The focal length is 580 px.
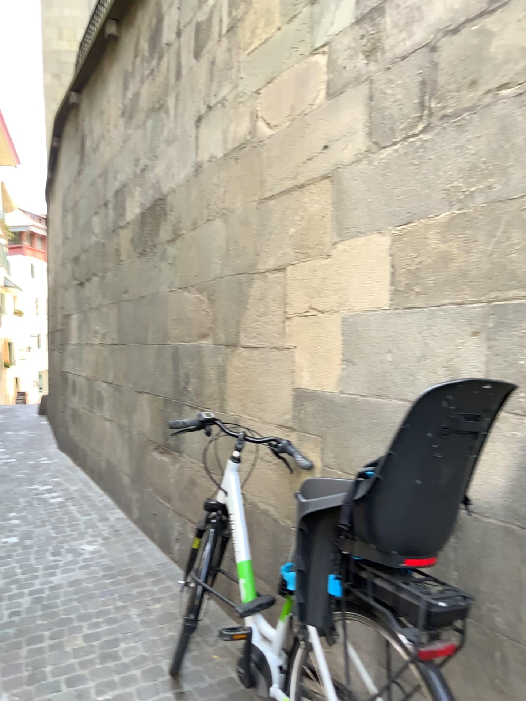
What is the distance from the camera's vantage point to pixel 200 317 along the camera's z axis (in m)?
3.27

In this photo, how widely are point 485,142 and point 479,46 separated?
0.92ft

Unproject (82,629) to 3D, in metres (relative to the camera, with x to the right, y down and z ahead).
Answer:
(-0.89, 1.37, 2.83)

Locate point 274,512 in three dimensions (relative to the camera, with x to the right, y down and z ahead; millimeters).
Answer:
(43, 716, 2539)

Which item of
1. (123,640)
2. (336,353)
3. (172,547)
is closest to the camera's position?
(336,353)

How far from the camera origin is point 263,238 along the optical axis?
8.79 ft

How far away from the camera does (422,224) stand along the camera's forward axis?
5.93 feet

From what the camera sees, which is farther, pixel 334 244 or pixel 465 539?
pixel 334 244

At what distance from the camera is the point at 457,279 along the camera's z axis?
1.68 meters

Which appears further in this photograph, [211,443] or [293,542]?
[211,443]

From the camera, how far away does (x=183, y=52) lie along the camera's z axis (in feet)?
11.8

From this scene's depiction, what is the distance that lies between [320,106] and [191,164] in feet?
4.38

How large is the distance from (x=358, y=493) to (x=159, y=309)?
2.79 m

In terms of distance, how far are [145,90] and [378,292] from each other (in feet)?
10.7

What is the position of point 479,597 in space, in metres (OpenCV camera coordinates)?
(0.59, 0.68, 1.59)

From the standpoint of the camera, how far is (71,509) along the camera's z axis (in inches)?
191

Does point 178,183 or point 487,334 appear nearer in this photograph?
point 487,334

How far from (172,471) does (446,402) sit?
2.61 metres

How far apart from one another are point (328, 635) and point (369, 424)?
0.69 m

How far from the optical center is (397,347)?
6.23ft

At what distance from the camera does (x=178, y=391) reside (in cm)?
368

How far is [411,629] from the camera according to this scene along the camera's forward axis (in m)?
1.37

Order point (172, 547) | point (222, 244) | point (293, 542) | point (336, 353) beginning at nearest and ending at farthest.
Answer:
point (336, 353) → point (293, 542) → point (222, 244) → point (172, 547)
